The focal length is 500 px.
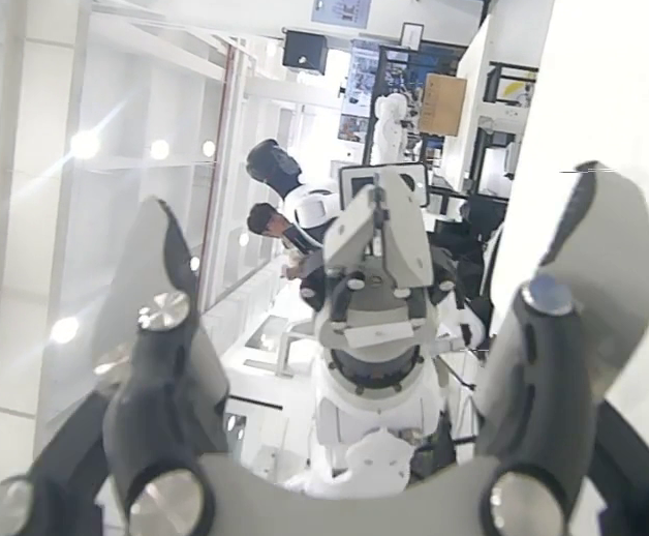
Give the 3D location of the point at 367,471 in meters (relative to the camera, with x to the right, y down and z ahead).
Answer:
(0.037, 0.153, 0.382)

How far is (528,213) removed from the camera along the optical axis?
1.708 feet

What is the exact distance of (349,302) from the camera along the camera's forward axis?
266 millimetres

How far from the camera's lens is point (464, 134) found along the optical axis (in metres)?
1.384

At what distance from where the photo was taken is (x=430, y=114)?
156.9 cm

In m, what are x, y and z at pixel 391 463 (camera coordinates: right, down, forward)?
(0.055, 0.145, 0.377)

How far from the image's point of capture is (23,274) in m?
4.009

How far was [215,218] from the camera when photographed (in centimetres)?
581.0

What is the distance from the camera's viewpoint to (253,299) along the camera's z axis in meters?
6.103

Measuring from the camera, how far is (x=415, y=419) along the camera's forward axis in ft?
1.166

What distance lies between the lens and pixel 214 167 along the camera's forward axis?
5700 millimetres

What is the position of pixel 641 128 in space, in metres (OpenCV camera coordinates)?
(0.213, -0.092, 0.284)
